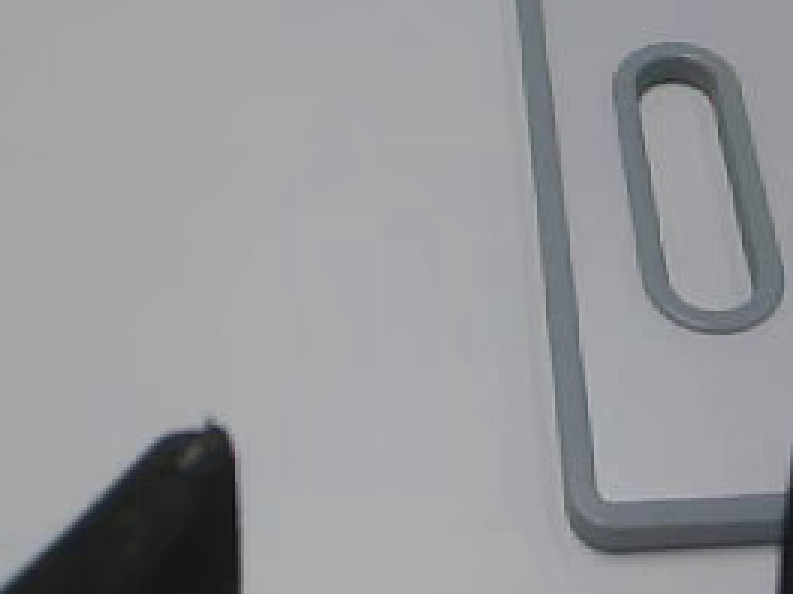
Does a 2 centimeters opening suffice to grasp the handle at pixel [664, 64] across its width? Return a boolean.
False
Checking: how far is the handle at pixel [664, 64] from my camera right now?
About 472 millimeters.
